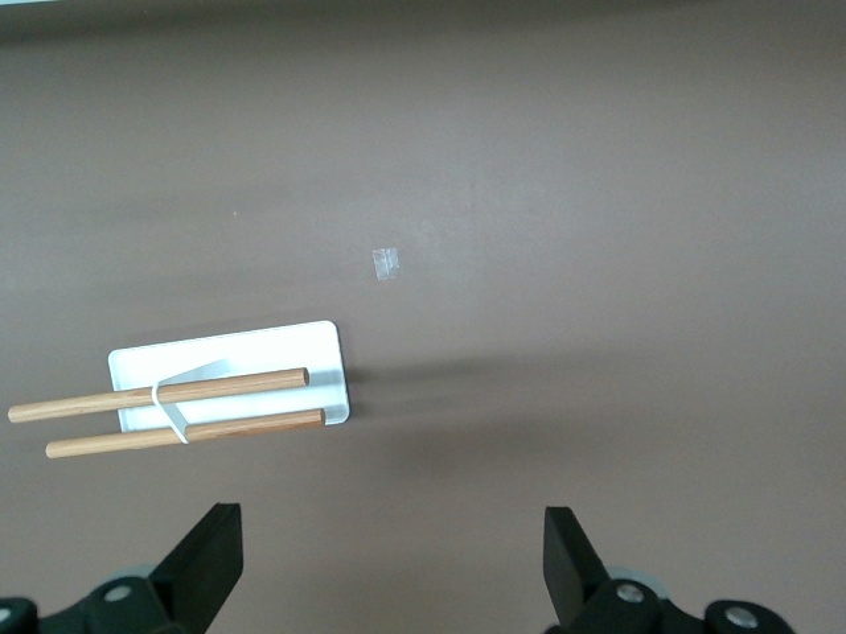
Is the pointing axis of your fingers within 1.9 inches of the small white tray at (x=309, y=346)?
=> Nope
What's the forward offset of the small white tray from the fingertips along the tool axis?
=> 14.2 inches
